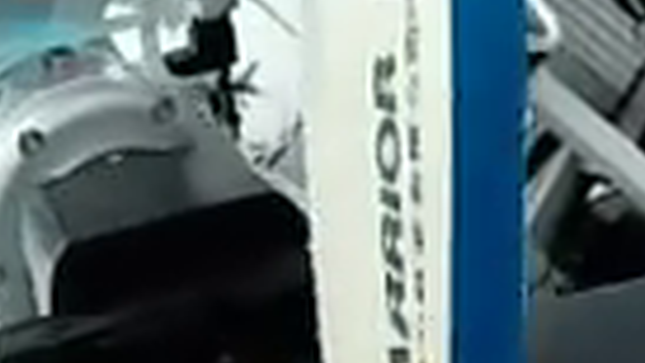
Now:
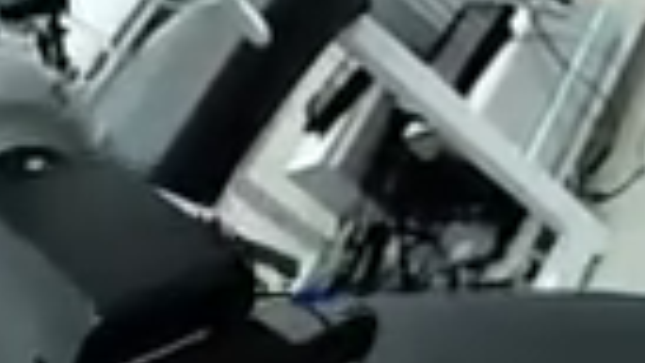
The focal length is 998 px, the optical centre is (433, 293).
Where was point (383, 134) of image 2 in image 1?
[569, 199]
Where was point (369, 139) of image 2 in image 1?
[555, 204]
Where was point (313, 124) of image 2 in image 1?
hidden
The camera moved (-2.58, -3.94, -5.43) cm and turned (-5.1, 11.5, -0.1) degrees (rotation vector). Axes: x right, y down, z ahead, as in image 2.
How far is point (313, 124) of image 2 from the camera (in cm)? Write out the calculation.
Match in image 1: hidden, so can't triangulate
Depth by eye ≈ 239.1 cm
